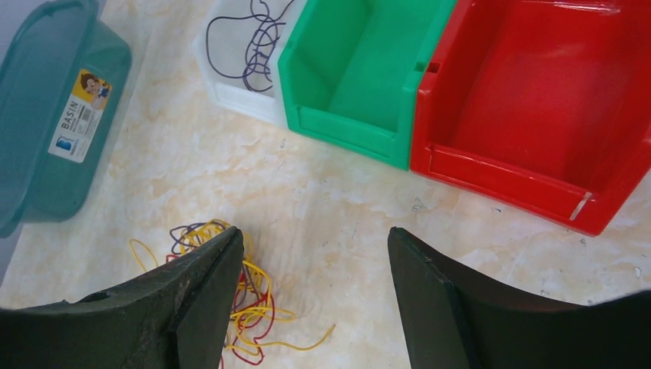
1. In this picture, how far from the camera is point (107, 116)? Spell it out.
Fifty centimetres
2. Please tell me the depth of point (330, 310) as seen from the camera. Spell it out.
Twenty-eight centimetres
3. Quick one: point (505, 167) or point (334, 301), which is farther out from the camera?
Point (334, 301)
